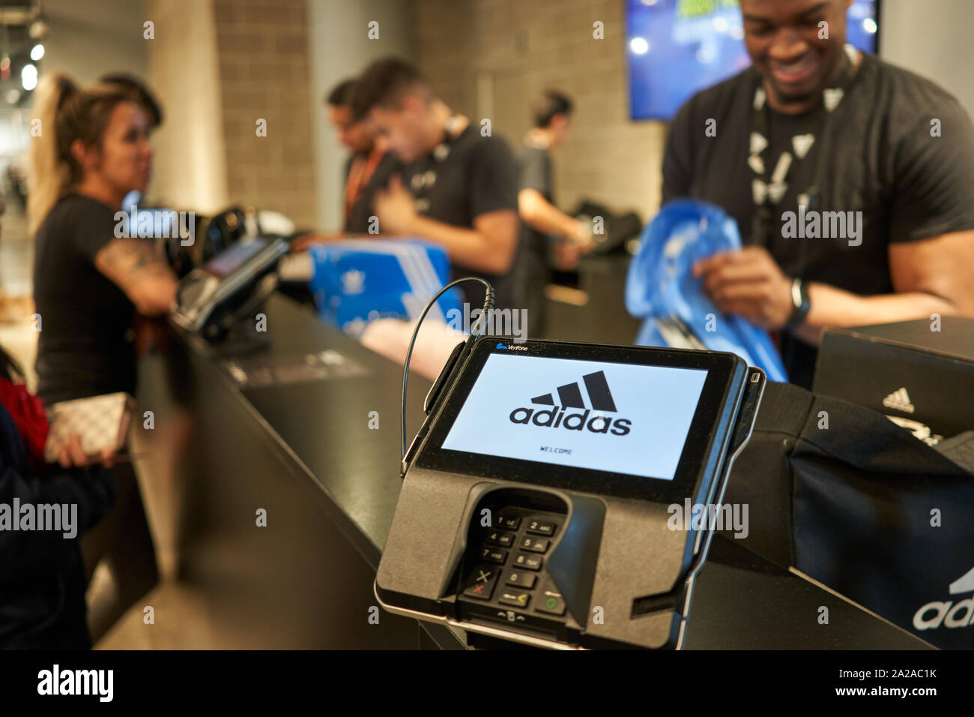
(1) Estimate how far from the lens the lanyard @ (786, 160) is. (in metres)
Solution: 1.47 m.
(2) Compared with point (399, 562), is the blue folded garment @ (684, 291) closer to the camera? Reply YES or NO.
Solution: NO.
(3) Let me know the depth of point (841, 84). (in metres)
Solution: 1.41 m.
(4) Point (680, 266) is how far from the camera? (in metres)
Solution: 1.33 m.
